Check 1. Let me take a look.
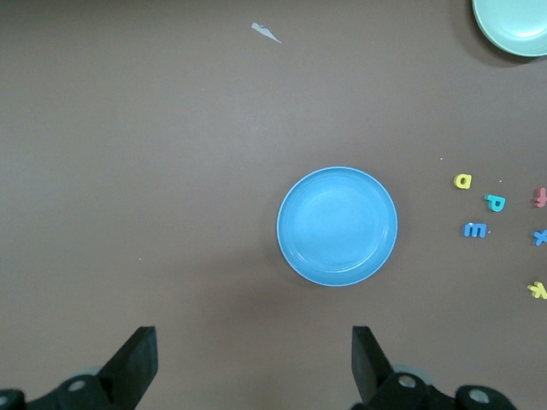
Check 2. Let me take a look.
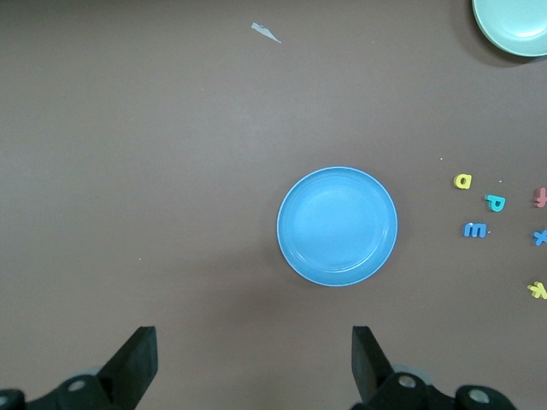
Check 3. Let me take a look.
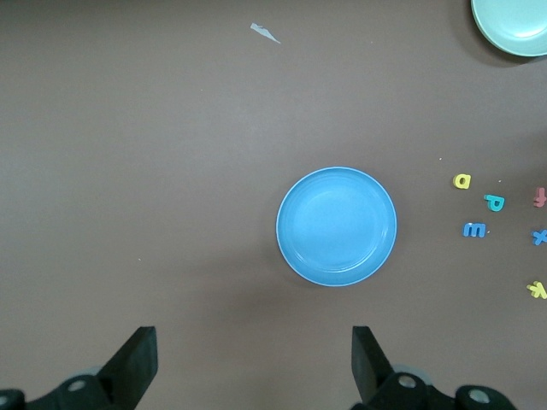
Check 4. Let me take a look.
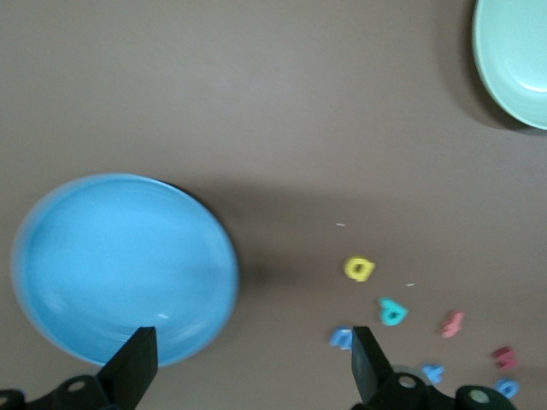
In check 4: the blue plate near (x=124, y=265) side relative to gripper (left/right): Left
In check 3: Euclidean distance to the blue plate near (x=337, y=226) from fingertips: 409 mm
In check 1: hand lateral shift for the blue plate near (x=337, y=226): Right by 112 mm
